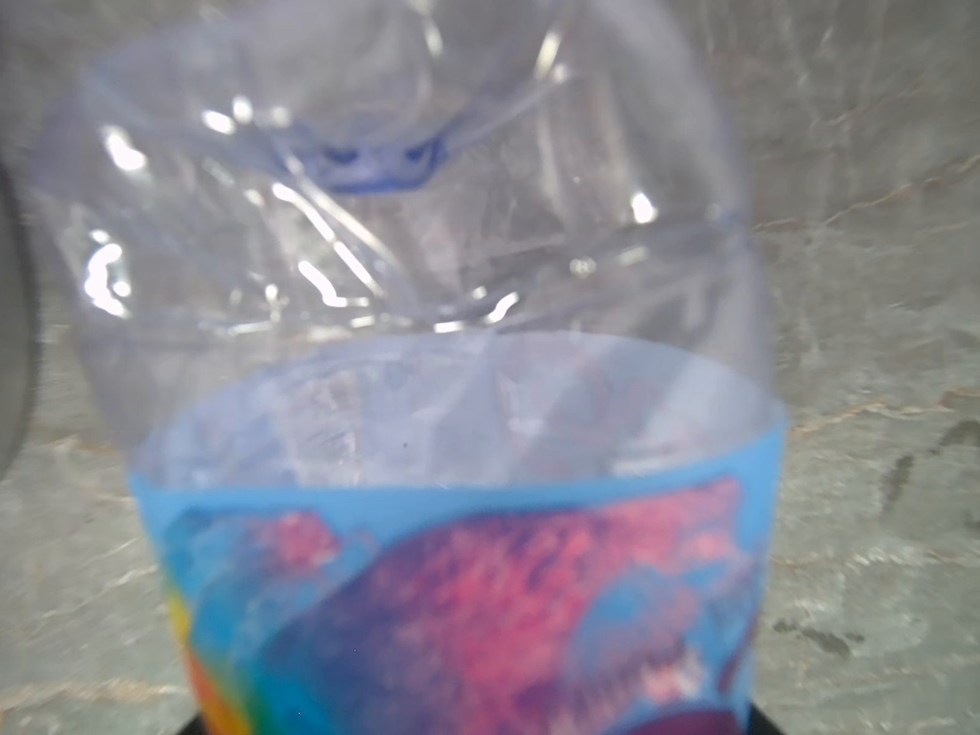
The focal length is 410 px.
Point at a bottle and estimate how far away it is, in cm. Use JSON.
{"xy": [397, 218], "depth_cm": 12.0}
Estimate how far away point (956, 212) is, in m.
0.110
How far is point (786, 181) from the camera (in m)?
0.113
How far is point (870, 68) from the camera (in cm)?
10.6
